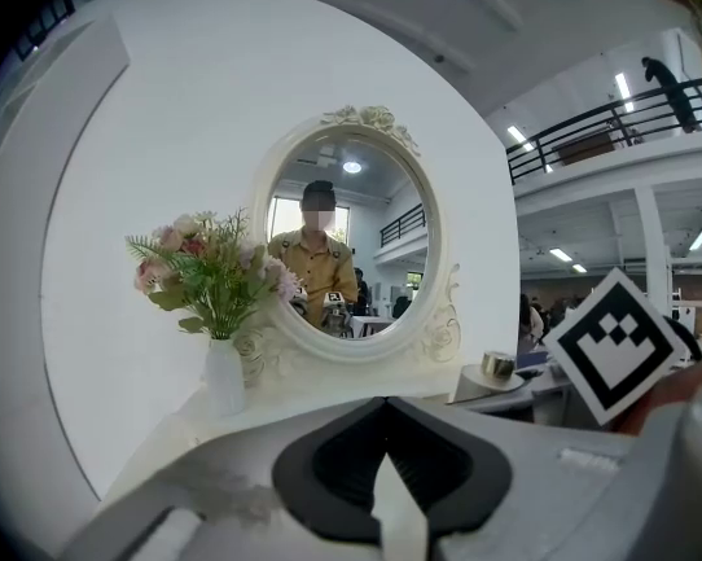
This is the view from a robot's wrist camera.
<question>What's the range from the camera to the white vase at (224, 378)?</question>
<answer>It's about 26.4 cm away.</answer>
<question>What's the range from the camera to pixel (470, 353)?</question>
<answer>It's about 55.4 cm away.</answer>
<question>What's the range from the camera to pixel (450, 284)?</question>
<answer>It's about 52.7 cm away.</answer>
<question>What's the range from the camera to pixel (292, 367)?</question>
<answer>It's about 39.3 cm away.</answer>
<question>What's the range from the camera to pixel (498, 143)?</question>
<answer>It's about 80.4 cm away.</answer>
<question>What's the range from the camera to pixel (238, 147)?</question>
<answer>It's about 38.5 cm away.</answer>
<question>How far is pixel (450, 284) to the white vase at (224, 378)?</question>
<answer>About 57.6 cm apart.</answer>
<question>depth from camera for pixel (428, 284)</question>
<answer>The depth is 51.6 cm.</answer>
